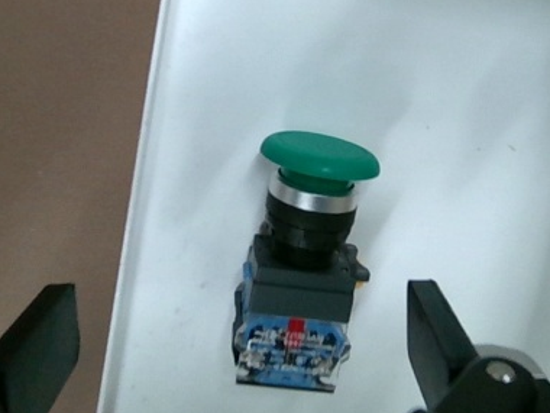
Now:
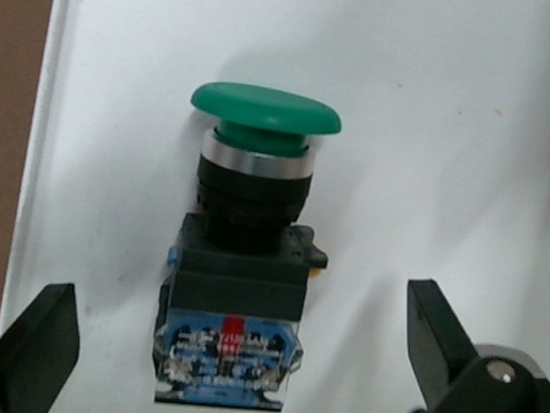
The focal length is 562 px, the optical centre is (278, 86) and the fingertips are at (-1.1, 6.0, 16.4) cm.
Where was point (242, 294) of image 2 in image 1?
[302, 301]
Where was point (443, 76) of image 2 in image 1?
[464, 118]
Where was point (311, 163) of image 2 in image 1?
[356, 197]
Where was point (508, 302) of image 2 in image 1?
[518, 307]
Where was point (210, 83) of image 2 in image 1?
[274, 133]
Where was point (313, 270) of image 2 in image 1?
[358, 283]
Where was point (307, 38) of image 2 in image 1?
[352, 90]
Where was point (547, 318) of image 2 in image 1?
out of view
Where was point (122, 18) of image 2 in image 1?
[204, 81]
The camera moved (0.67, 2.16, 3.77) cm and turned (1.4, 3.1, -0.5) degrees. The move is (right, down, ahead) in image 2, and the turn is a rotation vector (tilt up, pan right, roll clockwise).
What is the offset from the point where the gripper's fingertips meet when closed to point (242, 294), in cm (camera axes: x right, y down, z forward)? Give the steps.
In image 1: (302, 301)
Lens distortion: small
Corrected for the turn = (302, 301) rotated by (-1.4, -3.1, 0.5) degrees = (270, 317)
Disparity in x = 270 - 242 = 28 px
Pixels from centre = 270 - 278 = -8 px
Depth = (focal length * move right - pixels from centre * move ahead) / disparity = (562 * 0.67 - (-8) * 3.77) / 28 = (376.54 - (-30.16)) / 28 = 406.7 / 28 = 14.5 cm
Right of the camera = (x - centre x) * depth / focal length = (242 - 278) * 14.5 / 562 = -0.9 cm
Down from the camera = (y - centre y) * depth / focal length = (294 - 86) * 14.5 / 562 = 5.4 cm
From the fingertips = (right, down, depth) - fingertips = (-0.9, 5.4, 14.5) - (-1.1, 6.0, 16.4) = (0.2, -0.6, -1.9) cm
Would closing now pinch that exact spot? yes
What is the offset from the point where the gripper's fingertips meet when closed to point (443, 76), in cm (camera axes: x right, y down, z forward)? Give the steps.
In image 1: (464, 118)
Lens distortion: small
Corrected for the turn = (464, 118) rotated by (-1.4, -3.1, 0.5) degrees = (431, 133)
Disparity in y = 133 - 76 = 57 px
Pixels from centre = 133 - 86 = 47 px
Depth = (focal length * move down - pixels from centre * move ahead) / disparity = (562 * 2.16 - 47 * 3.77) / 57 = (1213.92 - 177.19) / 57 = 1036.73 / 57 = 18.2 cm
Right of the camera = (x - centre x) * depth / focal length = (443 - 278) * 18.2 / 562 = 5.3 cm
Down from the camera = (y - centre y) * depth / focal length = (76 - 86) * 18.2 / 562 = -0.3 cm
From the fingertips = (right, down, depth) - fingertips = (5.3, -0.3, 18.2) - (-1.1, 6.0, 16.4) = (6.4, -6.3, 1.8) cm
Would closing now pinch that exact spot? no
